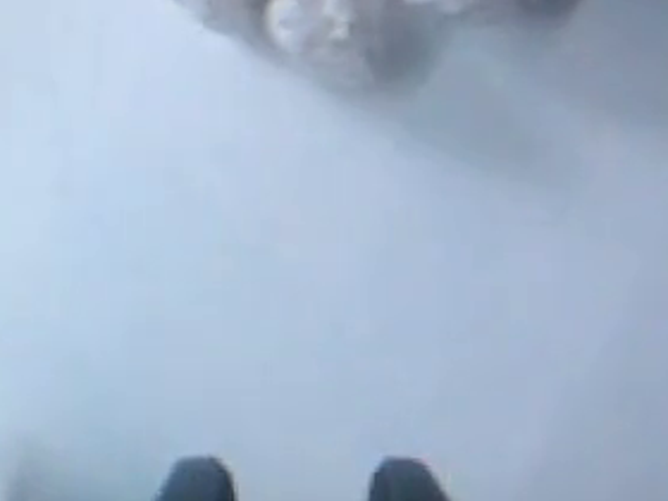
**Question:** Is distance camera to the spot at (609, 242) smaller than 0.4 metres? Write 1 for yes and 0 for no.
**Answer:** 1

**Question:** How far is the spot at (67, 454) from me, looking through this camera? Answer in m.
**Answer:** 0.166

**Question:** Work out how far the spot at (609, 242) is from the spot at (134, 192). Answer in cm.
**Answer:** 6.5

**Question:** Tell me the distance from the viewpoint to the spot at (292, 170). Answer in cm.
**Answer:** 16.0

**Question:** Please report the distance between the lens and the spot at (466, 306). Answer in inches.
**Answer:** 6.1

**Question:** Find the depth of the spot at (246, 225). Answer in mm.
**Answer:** 161

